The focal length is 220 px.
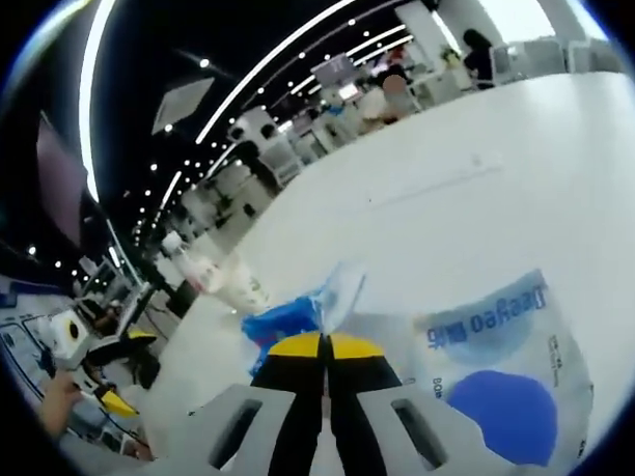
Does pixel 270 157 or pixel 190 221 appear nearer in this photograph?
pixel 270 157

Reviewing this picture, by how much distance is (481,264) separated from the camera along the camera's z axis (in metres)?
0.152

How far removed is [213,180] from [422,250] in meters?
5.150

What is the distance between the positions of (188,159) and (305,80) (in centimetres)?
330.4

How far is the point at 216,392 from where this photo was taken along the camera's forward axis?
8.68 inches

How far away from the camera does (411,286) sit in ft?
0.623

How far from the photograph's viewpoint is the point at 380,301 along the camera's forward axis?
20.1 centimetres

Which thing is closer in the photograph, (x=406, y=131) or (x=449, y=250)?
(x=449, y=250)

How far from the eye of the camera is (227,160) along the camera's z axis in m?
4.356

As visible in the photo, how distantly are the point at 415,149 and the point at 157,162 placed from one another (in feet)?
16.101

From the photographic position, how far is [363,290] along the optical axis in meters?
0.225

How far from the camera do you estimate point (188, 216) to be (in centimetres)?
440.8

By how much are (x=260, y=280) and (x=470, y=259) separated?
1.122 feet

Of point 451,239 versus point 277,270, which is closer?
point 451,239

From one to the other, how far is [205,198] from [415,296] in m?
5.252

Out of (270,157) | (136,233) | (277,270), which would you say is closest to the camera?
(277,270)

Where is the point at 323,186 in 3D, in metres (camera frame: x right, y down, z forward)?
(0.016, -0.149, 0.620)

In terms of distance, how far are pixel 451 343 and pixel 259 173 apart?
3.593 m

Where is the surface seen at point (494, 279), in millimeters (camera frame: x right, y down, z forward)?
(143, 34, 134)

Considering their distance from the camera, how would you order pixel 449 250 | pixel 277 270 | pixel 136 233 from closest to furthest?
pixel 449 250 → pixel 277 270 → pixel 136 233

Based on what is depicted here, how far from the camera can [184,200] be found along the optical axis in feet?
14.167

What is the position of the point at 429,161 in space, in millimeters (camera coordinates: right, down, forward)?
(205, -142, 352)

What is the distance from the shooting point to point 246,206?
15.311 ft
